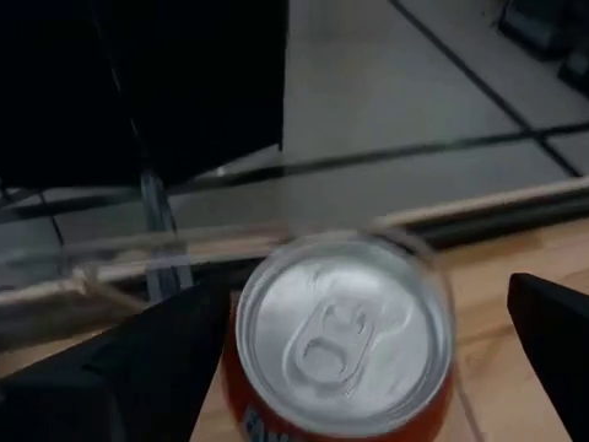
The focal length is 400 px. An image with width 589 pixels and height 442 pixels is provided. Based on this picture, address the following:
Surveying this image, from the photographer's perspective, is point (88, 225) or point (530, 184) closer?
point (88, 225)

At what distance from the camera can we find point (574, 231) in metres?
0.285

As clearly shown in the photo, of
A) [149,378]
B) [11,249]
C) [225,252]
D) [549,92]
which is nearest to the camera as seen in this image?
[149,378]

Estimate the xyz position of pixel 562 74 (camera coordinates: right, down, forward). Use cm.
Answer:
(160.0, -87.7, 222.4)

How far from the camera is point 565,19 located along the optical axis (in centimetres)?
221.5

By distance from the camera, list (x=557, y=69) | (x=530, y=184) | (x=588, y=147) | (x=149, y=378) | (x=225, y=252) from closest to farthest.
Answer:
(x=149, y=378), (x=225, y=252), (x=530, y=184), (x=588, y=147), (x=557, y=69)

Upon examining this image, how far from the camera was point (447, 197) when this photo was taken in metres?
1.528

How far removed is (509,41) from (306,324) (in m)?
3.082

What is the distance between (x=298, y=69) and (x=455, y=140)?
3.160ft

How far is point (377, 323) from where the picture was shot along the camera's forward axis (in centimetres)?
10.3

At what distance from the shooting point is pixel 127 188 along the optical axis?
1.540 meters

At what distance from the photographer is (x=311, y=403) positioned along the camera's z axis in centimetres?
9.2

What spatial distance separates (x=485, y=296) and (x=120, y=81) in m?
1.244

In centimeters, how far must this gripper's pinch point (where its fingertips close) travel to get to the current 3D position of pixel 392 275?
0.9

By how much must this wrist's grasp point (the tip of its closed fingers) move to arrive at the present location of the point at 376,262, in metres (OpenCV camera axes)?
(0.003, -0.008, 0.004)

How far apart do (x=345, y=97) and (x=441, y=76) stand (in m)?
0.625

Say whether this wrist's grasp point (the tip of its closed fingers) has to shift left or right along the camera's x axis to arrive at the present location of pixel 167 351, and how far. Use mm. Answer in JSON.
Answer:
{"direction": "left", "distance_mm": 44}

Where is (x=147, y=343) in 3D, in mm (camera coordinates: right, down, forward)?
(-25, 21, 71)

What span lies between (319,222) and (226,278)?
1194mm

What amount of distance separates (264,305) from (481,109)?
218.9cm

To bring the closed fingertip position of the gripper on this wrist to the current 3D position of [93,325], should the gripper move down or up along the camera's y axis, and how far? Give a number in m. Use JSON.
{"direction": "down", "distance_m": 0.041}

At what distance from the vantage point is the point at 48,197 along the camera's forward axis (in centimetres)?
153.5

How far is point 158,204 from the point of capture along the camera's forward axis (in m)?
1.493

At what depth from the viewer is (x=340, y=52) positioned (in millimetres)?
2372

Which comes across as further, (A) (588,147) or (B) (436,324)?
(A) (588,147)

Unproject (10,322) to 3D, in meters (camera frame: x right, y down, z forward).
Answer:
(-0.159, 0.057, 0.236)

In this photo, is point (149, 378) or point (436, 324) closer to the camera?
point (149, 378)
